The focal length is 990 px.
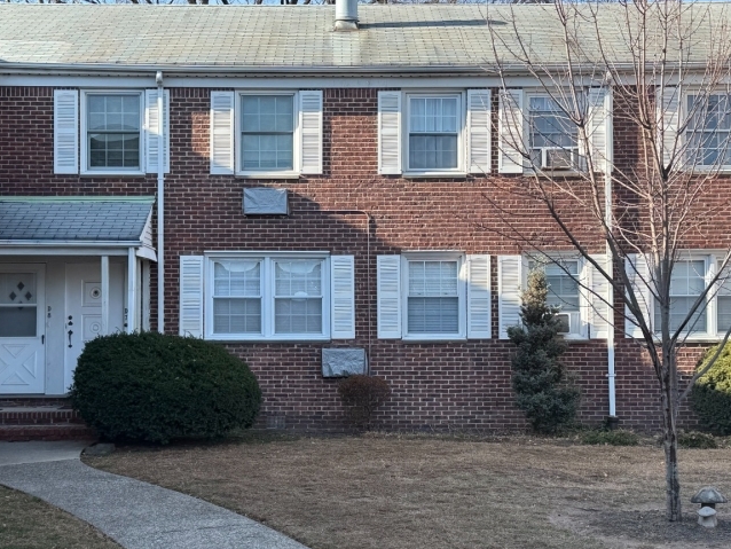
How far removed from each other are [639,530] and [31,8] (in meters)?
14.7

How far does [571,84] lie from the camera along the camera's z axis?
26.5 feet

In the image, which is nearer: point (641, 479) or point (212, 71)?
point (641, 479)

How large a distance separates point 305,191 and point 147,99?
2.77 metres

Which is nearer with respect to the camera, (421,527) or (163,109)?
(421,527)

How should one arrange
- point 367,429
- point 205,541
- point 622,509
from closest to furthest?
point 205,541 < point 622,509 < point 367,429

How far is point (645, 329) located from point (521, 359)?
265 inches

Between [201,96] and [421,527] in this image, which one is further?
[201,96]

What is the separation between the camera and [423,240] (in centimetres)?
1504

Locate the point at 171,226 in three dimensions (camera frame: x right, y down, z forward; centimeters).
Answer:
(-292, -72, 1480)

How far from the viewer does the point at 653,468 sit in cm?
1119

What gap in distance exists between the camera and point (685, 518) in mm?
8256

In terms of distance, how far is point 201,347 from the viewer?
12973mm

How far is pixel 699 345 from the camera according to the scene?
1499cm

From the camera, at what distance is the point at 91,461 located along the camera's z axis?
1125cm

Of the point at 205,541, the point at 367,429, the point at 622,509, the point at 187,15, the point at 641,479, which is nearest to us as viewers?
the point at 205,541

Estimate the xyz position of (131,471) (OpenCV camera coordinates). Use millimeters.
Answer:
(-2512, 2113, 10503)

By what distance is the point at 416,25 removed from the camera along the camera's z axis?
56.7 feet

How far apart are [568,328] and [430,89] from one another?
418cm

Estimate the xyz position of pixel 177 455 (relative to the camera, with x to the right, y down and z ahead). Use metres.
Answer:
(-2.26, 2.17, 11.76)

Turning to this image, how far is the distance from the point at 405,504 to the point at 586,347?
6957 mm

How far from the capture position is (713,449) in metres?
12.9

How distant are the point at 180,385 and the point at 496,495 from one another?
15.8 feet
